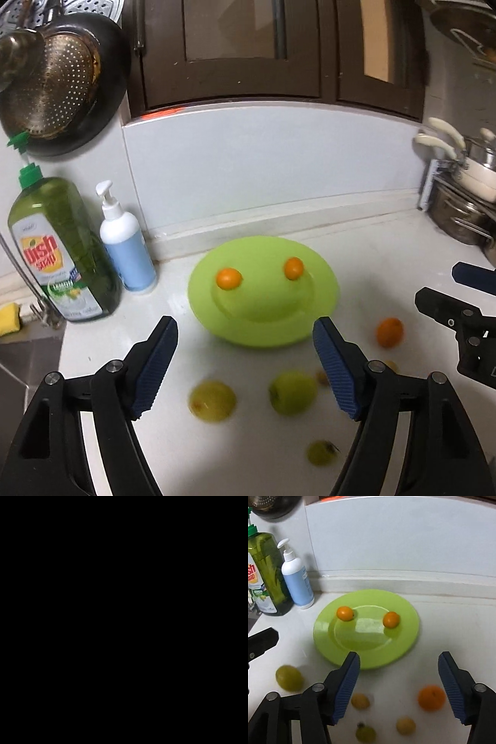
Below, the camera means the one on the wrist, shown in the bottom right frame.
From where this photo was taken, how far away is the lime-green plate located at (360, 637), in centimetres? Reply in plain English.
The lime-green plate located at (360, 637) lies at roughly 34 cm from the camera.
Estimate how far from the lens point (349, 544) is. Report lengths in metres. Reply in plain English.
From the lens, point (349, 544) is about 0.38 m away.
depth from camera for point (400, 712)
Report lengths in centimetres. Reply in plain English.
The depth of point (400, 712) is 23 cm.
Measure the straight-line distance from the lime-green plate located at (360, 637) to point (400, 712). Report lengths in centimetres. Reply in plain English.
The vector from the lime-green plate located at (360, 637) to point (400, 712) has a length of 17 cm.
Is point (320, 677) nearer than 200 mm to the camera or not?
no
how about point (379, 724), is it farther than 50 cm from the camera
no
